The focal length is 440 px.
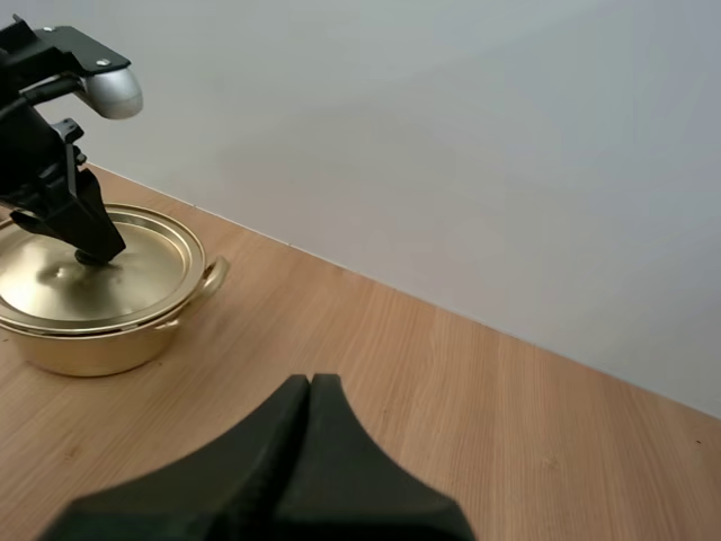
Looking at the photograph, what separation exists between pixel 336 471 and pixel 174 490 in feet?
0.075

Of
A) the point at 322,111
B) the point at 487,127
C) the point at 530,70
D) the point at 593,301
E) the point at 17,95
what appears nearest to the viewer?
the point at 17,95

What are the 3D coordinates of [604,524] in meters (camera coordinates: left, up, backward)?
(-0.206, -0.214, -0.370)

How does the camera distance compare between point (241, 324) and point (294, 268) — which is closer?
point (241, 324)

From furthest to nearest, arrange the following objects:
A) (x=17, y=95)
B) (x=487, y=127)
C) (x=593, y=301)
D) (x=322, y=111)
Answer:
(x=593, y=301) > (x=322, y=111) > (x=487, y=127) > (x=17, y=95)

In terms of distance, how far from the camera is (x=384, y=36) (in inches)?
15.83

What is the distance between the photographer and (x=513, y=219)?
46.1 centimetres

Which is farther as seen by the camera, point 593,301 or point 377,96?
point 593,301

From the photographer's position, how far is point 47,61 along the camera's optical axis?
24.3 cm

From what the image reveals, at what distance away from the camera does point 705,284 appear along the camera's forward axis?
0.442 meters

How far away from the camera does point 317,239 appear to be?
21.44 inches

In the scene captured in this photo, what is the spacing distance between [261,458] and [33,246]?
375 millimetres

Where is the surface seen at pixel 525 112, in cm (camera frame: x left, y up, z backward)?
(-15.1, 15.1, -40.3)

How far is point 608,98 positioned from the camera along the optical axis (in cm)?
37.9

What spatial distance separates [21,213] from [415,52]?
0.340 metres

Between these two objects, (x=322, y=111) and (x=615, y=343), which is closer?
(x=322, y=111)

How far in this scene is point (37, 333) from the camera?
29.1cm

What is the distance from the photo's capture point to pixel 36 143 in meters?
0.258

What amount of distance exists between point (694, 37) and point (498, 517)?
1.354 ft

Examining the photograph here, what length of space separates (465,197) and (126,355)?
351 millimetres

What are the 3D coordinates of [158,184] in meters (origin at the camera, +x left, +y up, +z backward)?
(0.269, 0.119, -0.569)

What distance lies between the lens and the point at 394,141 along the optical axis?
45.2cm

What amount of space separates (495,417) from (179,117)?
18.90 inches
